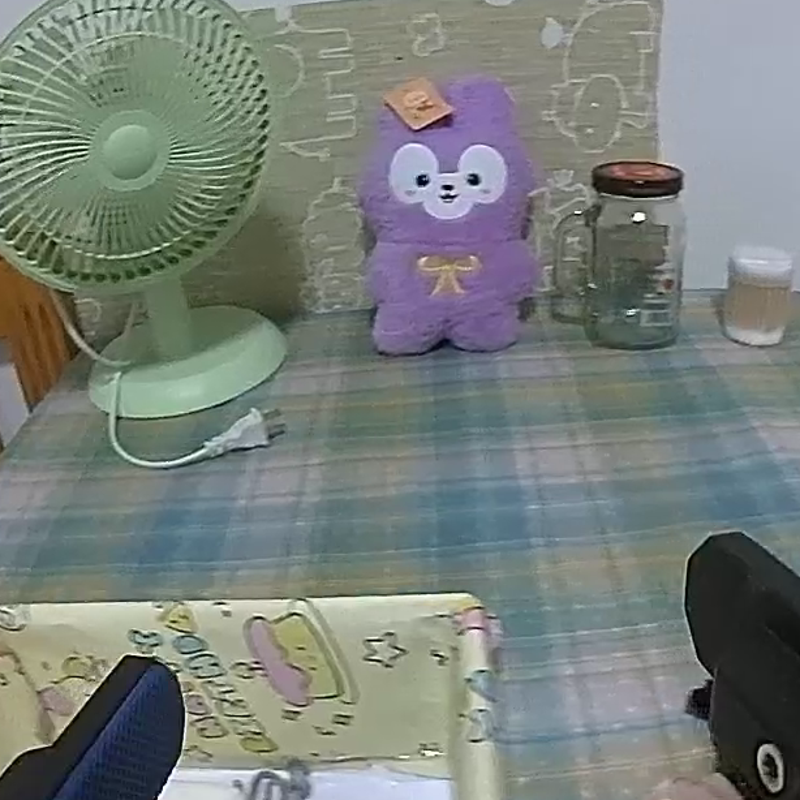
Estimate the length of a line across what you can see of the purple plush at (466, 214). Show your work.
Real span ≈ 12.7 cm
Edges: (367, 219), (526, 211)
Span in the image = √((526 − 367)² + (219 − 211)²) = 159 px
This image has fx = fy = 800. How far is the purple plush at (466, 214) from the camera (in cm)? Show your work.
Depth = focal length × real span / span in the image = 800 × 12.7 / 159 = 63.9 cm
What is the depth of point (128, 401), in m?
0.575
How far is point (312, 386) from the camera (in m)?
0.603
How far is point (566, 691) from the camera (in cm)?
35.0
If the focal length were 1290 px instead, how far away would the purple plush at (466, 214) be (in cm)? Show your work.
Depth = focal length × real span / span in the image = 1290 × 12.7 / 159 = 103.0 cm
